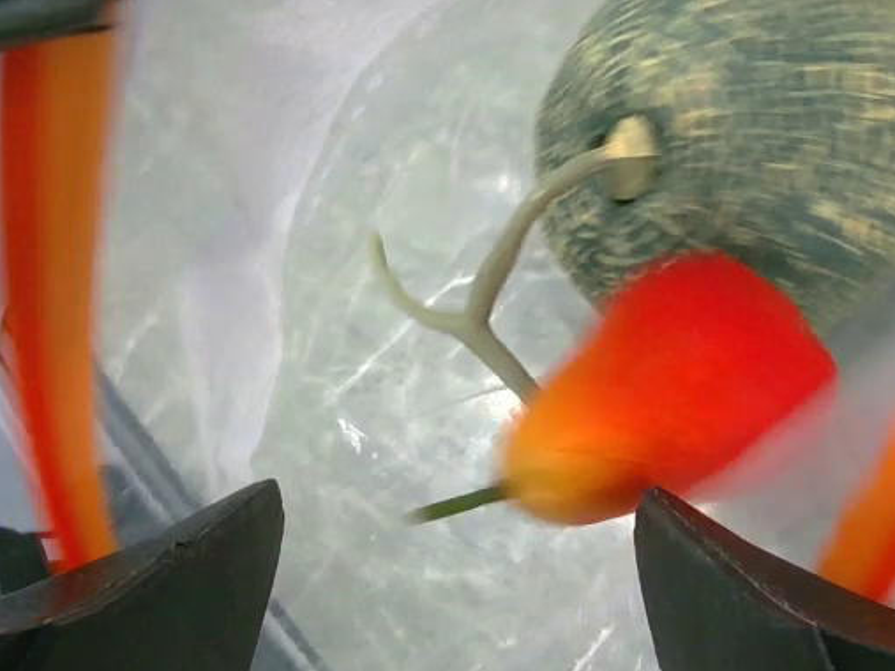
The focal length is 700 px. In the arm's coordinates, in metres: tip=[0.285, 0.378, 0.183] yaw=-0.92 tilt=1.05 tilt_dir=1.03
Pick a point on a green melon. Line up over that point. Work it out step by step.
Green melon: at (807, 113)
Where the gripper would land: (684, 480)
Offset right in the picture ≈ 0.064 m
Offset up in the picture ≈ 0.094 m
Picture right, in the arm's axes = (cos(yaw), sin(yaw)) = (cos(-0.92), sin(-0.92)) = (0.606, -0.796)
Picture up, in the arm's axes = (-sin(yaw), cos(yaw)) = (0.796, 0.606)
Move = offset right * picture right + offset up * picture up = 0.064 * (0.606, -0.796) + 0.094 * (0.796, 0.606) = (0.114, 0.006) m
Target = tip + move = (0.285, 0.378) + (0.114, 0.006) = (0.399, 0.384) m
Distance to move = sqrt(0.114^2 + 0.006^2) = 0.114 m
Lined up before the move (within 0.02 m)? 0.114 >= 0.02, so no
